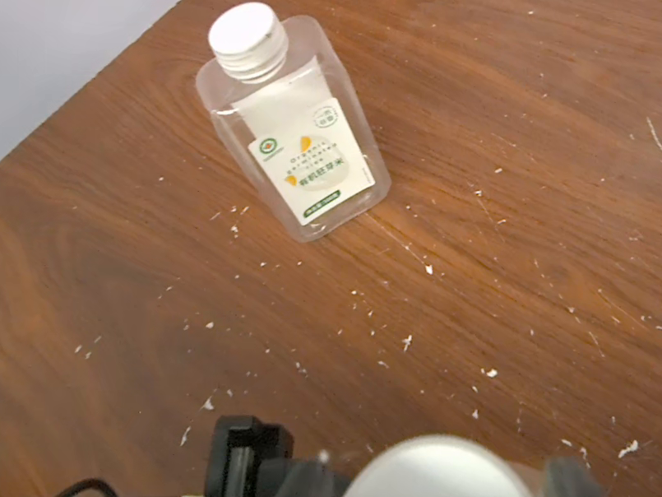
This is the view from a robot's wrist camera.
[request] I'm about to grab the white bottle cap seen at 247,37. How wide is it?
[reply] 4.1 cm
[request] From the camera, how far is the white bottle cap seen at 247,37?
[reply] 30.5 cm
